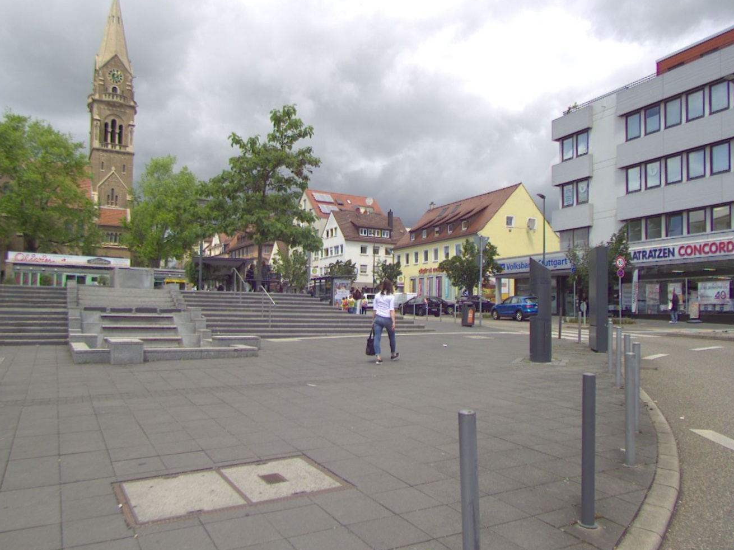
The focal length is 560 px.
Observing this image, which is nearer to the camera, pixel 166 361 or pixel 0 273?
pixel 166 361

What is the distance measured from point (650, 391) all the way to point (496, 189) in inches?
2237

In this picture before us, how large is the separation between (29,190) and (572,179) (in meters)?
52.7

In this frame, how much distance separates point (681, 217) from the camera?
40198mm

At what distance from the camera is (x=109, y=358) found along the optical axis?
35.0ft

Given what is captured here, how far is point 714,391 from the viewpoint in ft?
29.8

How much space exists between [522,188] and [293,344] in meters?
50.7

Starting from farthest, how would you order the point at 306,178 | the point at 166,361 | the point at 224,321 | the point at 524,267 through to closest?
the point at 524,267
the point at 306,178
the point at 224,321
the point at 166,361

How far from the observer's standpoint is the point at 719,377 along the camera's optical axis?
10.6 m

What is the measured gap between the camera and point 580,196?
44.4 metres

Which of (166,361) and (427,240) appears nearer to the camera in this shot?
(166,361)

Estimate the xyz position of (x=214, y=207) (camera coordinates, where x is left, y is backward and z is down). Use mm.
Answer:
(6501, -23217, -2763)

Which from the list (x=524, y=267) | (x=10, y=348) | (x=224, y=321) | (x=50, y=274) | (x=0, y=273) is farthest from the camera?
(x=0, y=273)

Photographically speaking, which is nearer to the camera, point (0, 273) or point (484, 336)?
point (484, 336)

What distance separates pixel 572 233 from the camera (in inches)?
1761

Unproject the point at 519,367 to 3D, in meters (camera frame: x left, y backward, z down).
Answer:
(-2.92, -10.99, 1.73)

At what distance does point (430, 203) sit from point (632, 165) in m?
35.7

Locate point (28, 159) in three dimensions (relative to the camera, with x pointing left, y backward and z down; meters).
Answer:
(41.71, -65.41, -13.78)

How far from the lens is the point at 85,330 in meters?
14.9

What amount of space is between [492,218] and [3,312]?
162ft

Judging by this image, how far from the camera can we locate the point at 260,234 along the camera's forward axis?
2164cm

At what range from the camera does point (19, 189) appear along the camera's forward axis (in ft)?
200

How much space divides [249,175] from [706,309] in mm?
26526
